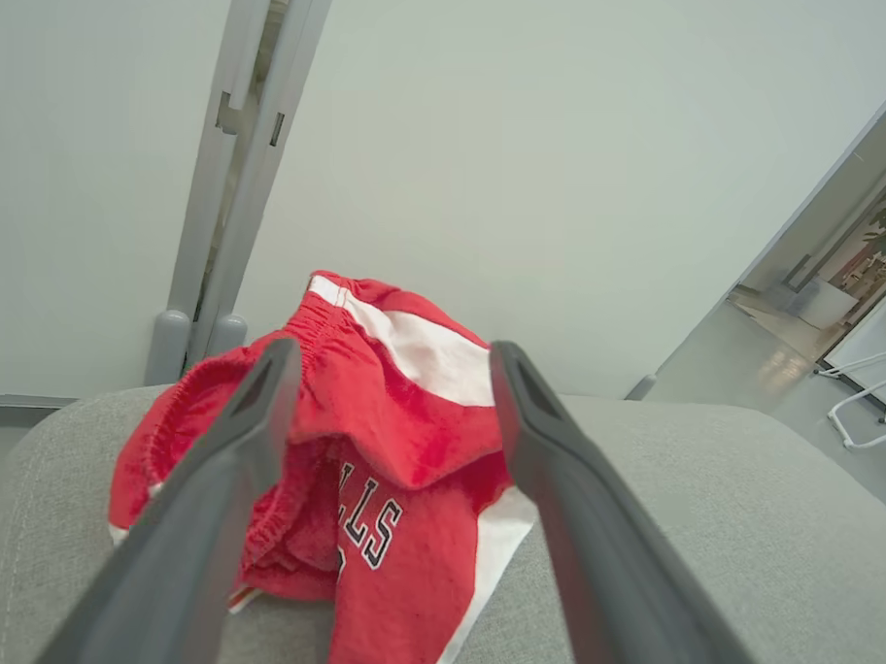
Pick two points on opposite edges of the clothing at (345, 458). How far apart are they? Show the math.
Actual size: about 14.6 cm
Edges: (266, 591), (436, 307)
Apparent size = sqrt((436 - 266)^2 + (591 - 307)^2) = 331 px
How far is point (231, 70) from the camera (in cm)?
43.6
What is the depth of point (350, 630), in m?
0.176
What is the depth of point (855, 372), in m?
2.209
